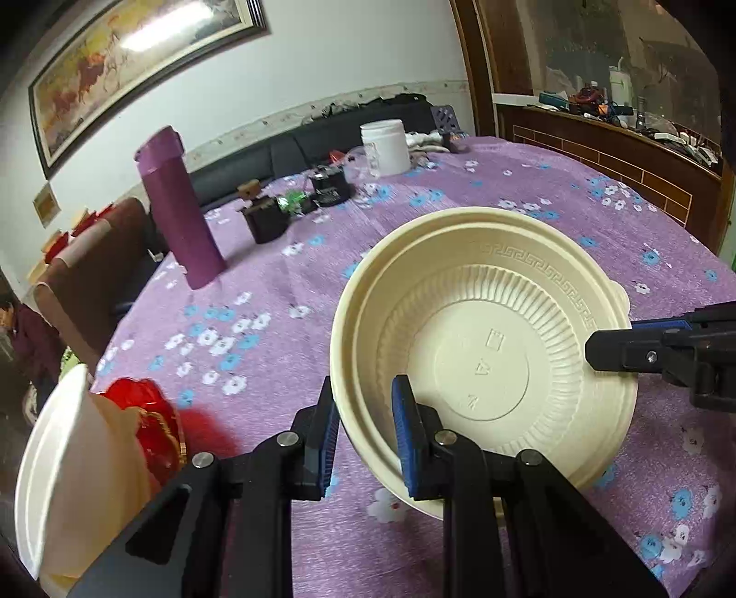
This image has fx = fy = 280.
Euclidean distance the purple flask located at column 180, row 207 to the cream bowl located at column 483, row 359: 36.3 centimeters
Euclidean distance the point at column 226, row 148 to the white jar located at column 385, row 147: 141.7 centimeters
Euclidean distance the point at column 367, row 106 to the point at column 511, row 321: 167.2 centimeters
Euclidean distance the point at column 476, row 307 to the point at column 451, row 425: 6.9 centimeters
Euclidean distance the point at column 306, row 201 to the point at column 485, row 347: 39.8 centimeters
